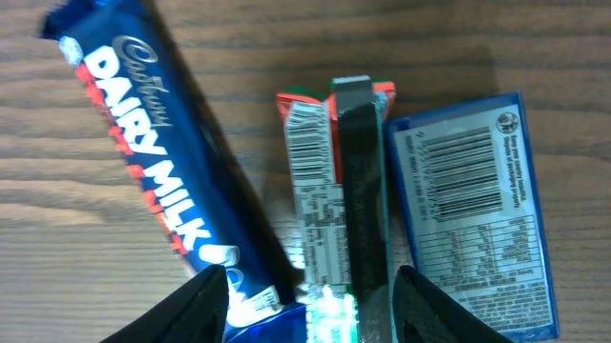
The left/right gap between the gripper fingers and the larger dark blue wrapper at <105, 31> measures 0.07 meters left.
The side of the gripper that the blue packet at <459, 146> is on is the right.
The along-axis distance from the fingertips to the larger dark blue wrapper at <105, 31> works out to 0.04 meters.
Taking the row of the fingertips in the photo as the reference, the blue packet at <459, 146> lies above it.
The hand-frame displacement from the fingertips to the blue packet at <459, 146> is 0.04 meters right, 0.04 meters up and 0.01 meters forward.
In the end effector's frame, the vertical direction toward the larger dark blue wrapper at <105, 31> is up.
